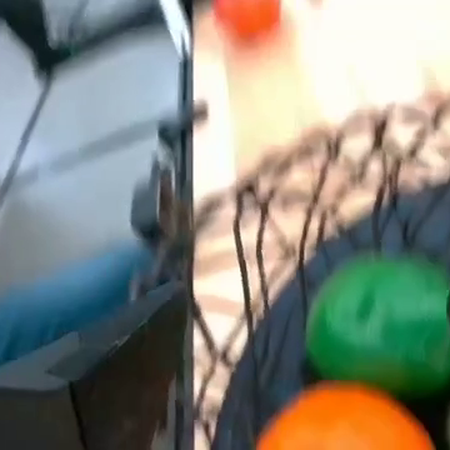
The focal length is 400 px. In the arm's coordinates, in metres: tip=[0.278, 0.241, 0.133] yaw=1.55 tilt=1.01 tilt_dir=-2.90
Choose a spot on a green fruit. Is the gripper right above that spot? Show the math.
Green fruit: at (384, 321)
Going straight down, the gripper lands at: (371, 365)
Gap right in the image: about 0.008 m
Gap up in the image: about 0.017 m
Image right, in the arm's axes = (cos(yaw), sin(yaw)) = (cos(1.55), sin(1.55)) = (0.021, 1.000)
Image up, in the arm's axes = (-sin(yaw), cos(yaw)) = (-1.000, 0.021)
Move = gap right * image right + gap up * image up = 0.008 * (0.021, 1.000) + 0.017 * (-1.000, 0.021) = (-0.017, 0.008) m
New position = tip + move = (0.278, 0.241) + (-0.017, 0.008) = (0.261, 0.249) m
Distance to move = sqrt((-0.017)^2 + 0.008^2) = 0.019 m
Lined up (within 0.02 m)? 0.019 < 0.02, so yes
